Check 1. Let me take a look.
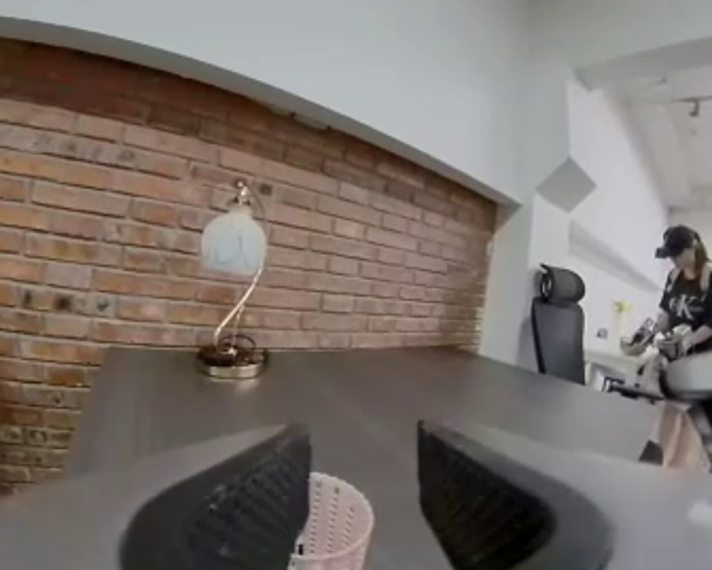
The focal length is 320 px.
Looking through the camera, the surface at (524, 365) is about 1.23 m away.
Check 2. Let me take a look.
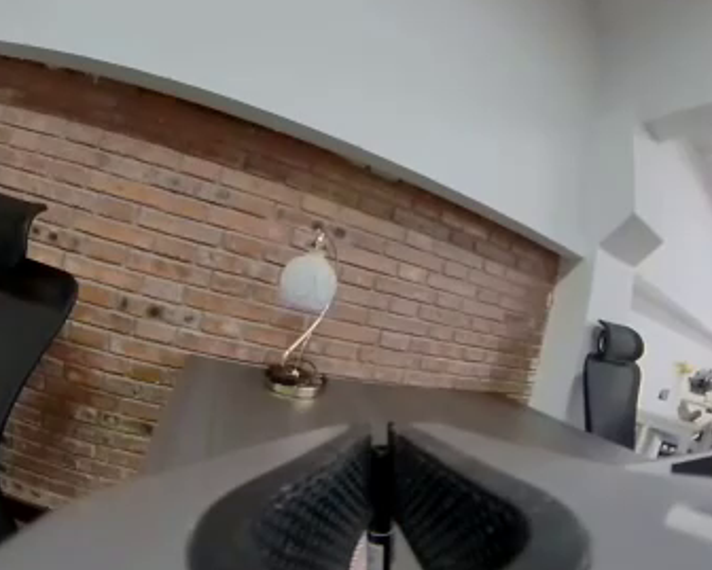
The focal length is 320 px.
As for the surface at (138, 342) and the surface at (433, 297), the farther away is the surface at (433, 297).
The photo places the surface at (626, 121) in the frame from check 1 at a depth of 2.33 m.
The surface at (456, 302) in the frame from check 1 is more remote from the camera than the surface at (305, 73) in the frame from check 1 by 0.55 m.
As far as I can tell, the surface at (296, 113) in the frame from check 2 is 0.74 m from the camera.
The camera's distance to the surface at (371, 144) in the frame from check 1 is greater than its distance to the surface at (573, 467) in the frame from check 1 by 0.88 m.
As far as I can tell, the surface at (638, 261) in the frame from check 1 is 2.56 m from the camera.
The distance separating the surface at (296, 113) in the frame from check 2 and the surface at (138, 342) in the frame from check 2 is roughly 0.71 m.
